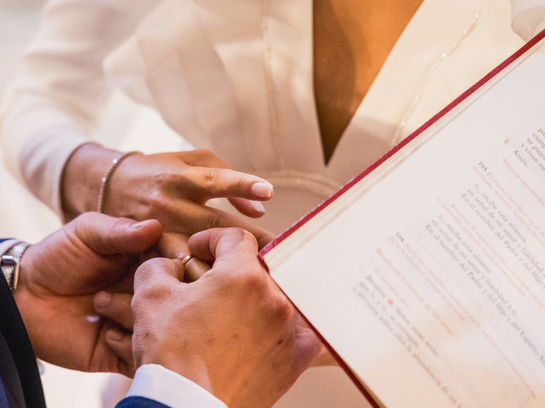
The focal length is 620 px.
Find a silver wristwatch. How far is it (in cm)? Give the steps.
Location: (12, 263)
Endpoints: (9, 287), (18, 242)
Apparent span = √((18 - 9)² + (287 - 242)²) = 46 px
Real span ≈ 3.5 cm
Distance from the camera = focal length × real span / apparent span = 620 × 3.5 / 46 = 47.2 cm
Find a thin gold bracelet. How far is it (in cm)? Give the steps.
Location: (108, 177)
Endpoints: (98, 211), (129, 151)
Apparent span = √((129 - 98)² + (211 - 151)²) = 68 px
Real span ≈ 5.4 cm
Distance from the camera = focal length × real span / apparent span = 620 × 5.4 / 68 = 49.2 cm
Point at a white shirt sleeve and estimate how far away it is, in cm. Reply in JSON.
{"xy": [190, 403], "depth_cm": 32.0}
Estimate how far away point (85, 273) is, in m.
0.461
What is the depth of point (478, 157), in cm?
32.4
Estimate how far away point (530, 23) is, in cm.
38.5
